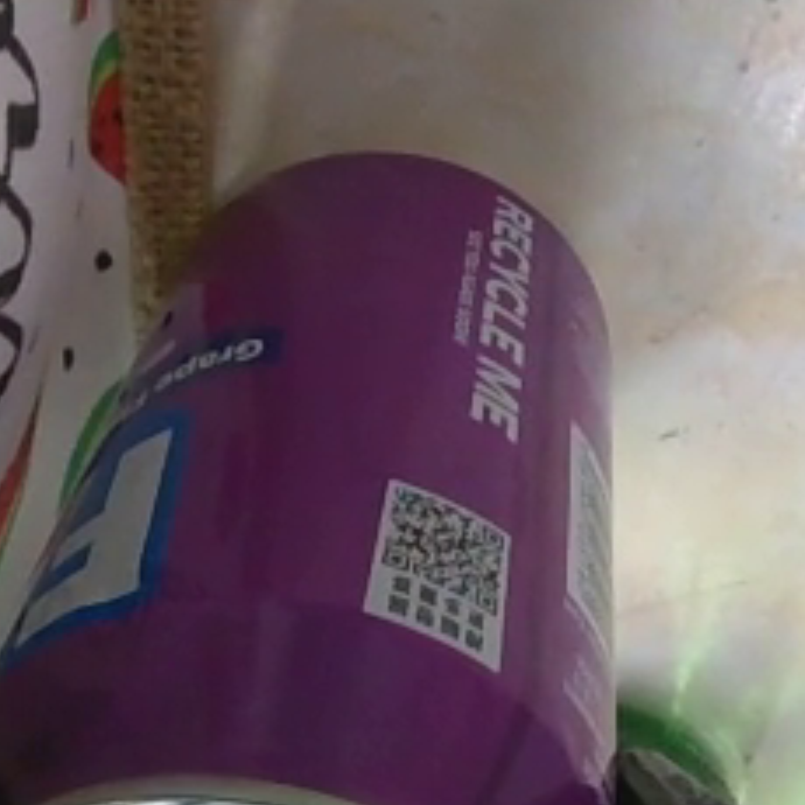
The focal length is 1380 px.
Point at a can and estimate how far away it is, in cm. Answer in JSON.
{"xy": [313, 568], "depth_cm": 11.9}
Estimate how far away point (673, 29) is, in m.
0.177
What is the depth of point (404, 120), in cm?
18.9
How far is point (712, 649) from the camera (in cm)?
24.2
